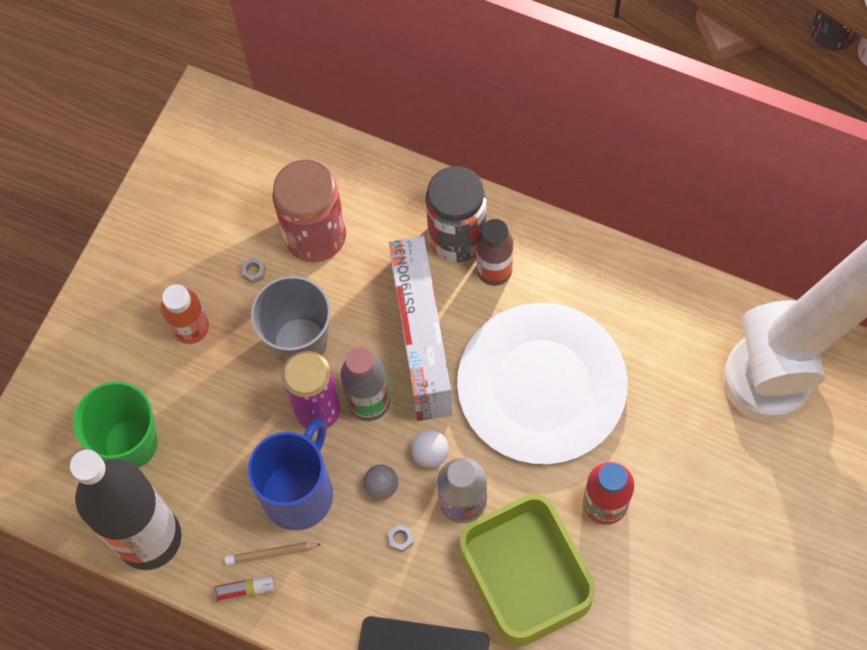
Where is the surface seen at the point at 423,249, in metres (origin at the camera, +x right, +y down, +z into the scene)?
(-0.012, -0.086, 1.820)

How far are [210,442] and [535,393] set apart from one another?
38.0 cm

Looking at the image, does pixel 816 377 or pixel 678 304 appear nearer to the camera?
pixel 816 377

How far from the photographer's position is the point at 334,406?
1808mm

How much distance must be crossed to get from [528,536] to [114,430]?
0.493m

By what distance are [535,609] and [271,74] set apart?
0.895 m

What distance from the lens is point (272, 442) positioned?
174.1 centimetres

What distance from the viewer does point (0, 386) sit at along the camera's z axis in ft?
9.312

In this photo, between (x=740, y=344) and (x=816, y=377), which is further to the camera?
(x=740, y=344)

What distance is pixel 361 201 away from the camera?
76.70 inches

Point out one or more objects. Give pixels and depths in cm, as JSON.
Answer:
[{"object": "cup", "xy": [116, 423], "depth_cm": 185.1}, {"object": "battery", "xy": [244, 588], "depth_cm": 176.6}]

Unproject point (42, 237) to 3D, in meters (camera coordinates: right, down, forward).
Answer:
(-0.717, -0.160, 2.938)

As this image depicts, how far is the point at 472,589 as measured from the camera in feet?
5.827

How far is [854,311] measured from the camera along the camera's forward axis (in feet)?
5.176

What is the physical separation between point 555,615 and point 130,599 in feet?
3.761

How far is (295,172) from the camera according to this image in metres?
1.814

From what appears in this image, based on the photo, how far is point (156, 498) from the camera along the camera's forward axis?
1.673m
